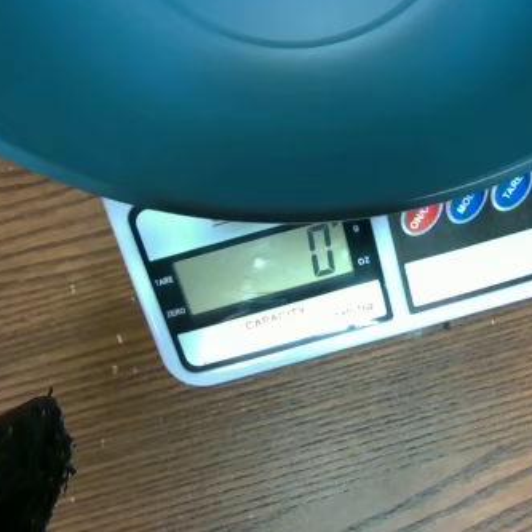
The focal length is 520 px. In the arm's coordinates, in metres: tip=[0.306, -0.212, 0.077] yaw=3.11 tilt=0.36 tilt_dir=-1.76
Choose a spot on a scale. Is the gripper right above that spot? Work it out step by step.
Scale: pixel (266, 294)
Going straight down, the gripper lands at: (307, 331)
Gap right in the picture ≈ -0.013 m
Gap up in the picture ≈ 0.013 m
Picture right, in the arm's axes = (cos(yaw), sin(yaw)) = (cos(3.11), sin(3.11)) = (-1.000, 0.032)
Picture up, in the arm's axes = (-sin(yaw), cos(yaw)) = (-0.032, -1.000)
Move = gap right · picture right + gap up · picture up = -0.013 · (-1.000, 0.032) + 0.013 · (-0.032, -1.000) = (0.013, -0.013) m
Goal = tip + move = (0.306, -0.212) + (0.013, -0.013) = (0.319, -0.225) m
Distance to move = √(0.013² + (-0.013)²) = 0.018 m
Lined up (within 0.02 m)? 0.018 < 0.02, so yes
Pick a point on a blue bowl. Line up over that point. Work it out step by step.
Blue bowl: pixel (222, 87)
Going straight down, the gripper lands at: (307, 331)
Gap right in the picture ≈ -0.023 m
Gap up in the picture ≈ 0.069 m
Picture right, in the arm's axes = (cos(yaw), sin(yaw)) = (cos(3.11), sin(3.11)) = (-1.000, 0.032)
Picture up, in the arm's axes = (-sin(yaw), cos(yaw)) = (-0.032, -1.000)
Move = gap right · picture right + gap up · picture up = -0.023 · (-1.000, 0.032) + 0.069 · (-0.032, -1.000) = (0.021, -0.070) m
Goal = tip + move = (0.306, -0.212) + (0.021, -0.070) = (0.327, -0.282) m
Distance to move = √(0.021² + (-0.070)²) = 0.073 m
Lined up to begin with (within 0.02 m)? 0.073 ≥ 0.02, so no
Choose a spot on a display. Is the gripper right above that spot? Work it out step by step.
Display: pixel (291, 259)
Going straight down, the gripper lands at: (307, 331)
Gap right in the picture ≈ -0.006 m
Gap up in the picture ≈ 0.023 m
Picture right, in the arm's axes = (cos(yaw), sin(yaw)) = (cos(3.11), sin(3.11)) = (-1.000, 0.032)
Picture up, in the arm's axes = (-sin(yaw), cos(yaw)) = (-0.032, -1.000)
Move = gap right · picture right + gap up · picture up = -0.006 · (-1.000, 0.032) + 0.023 · (-0.032, -1.000) = (0.005, -0.023) m
Goal = tip + move = (0.306, -0.212) + (0.005, -0.023) = (0.311, -0.235) m
Distance to move = √(0.005² + (-0.023)²) = 0.024 m
Lined up (within 0.02 m)? 0.024 ≥ 0.02, so no
